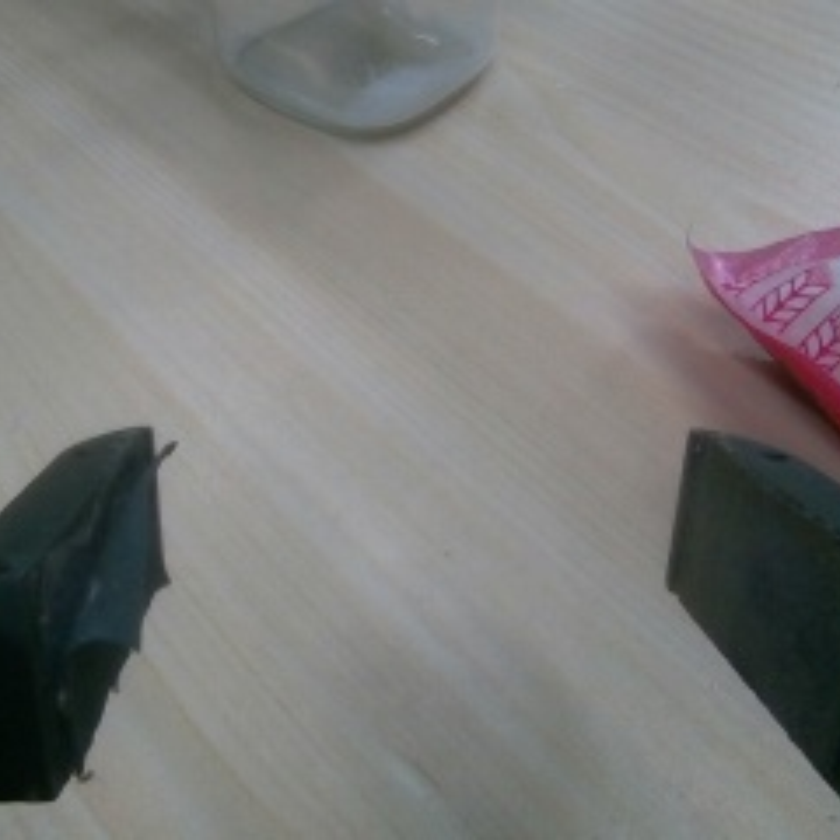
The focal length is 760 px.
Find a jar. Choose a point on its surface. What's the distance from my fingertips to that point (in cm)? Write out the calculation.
Where the fingertips would meet: at (405, 464), depth ~ 11.2 cm
Jar: at (358, 64), depth ~ 23.1 cm
Forward = object depth - fingertip depth = 23.1 - 11.2 = 11.9 cm
Right of the fingertips ~ -0.5 cm
Down from the fingertips ~ -11.5 cm
Distance = sqrt(forward**2 + right**2 + down**2) = sqrt(11.9**2 + (-0.5)**2 + (-11.5)**2) = 16.6 cm
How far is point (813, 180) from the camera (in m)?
0.204
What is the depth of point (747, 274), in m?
0.159
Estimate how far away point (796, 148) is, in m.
0.212
